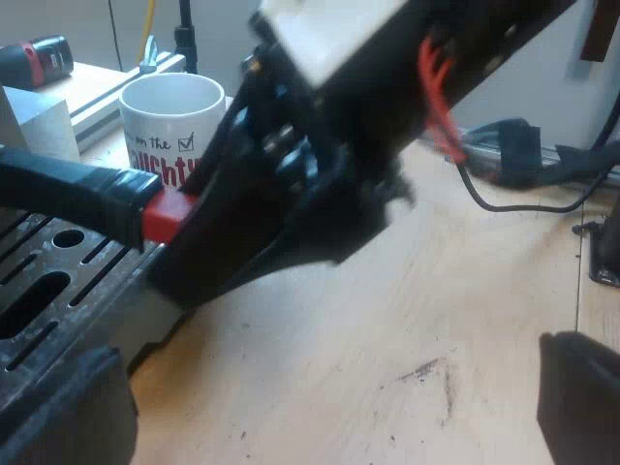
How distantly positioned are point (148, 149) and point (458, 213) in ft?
0.873

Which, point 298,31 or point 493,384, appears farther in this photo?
point 493,384

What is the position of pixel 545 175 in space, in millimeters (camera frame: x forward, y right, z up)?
(564, 217, 68)

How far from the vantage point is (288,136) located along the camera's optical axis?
19.8cm

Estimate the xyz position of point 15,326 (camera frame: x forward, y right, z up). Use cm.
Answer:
(32.2, -16.4, -4.3)

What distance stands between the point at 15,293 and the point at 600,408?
0.320 meters

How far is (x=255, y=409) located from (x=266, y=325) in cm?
6.8

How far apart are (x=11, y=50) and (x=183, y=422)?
500 mm

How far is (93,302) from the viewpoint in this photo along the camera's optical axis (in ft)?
1.080

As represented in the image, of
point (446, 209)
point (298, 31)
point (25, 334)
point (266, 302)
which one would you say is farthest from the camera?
point (446, 209)

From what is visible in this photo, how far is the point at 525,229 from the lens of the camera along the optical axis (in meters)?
0.506

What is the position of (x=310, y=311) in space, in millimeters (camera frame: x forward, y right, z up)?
(413, -5, -45)

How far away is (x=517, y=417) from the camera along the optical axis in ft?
1.159

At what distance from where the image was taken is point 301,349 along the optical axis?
15.19 inches

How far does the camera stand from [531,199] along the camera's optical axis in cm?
54.4

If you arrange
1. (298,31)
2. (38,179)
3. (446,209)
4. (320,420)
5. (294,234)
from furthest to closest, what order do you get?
(446,209), (320,420), (38,179), (294,234), (298,31)

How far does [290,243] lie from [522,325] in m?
0.262

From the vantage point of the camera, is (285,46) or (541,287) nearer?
(285,46)

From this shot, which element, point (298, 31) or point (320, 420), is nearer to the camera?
point (298, 31)

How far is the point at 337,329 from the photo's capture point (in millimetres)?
401

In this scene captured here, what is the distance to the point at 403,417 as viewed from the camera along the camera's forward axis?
1.144ft

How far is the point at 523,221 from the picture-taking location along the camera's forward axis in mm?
516

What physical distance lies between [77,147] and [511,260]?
0.384m
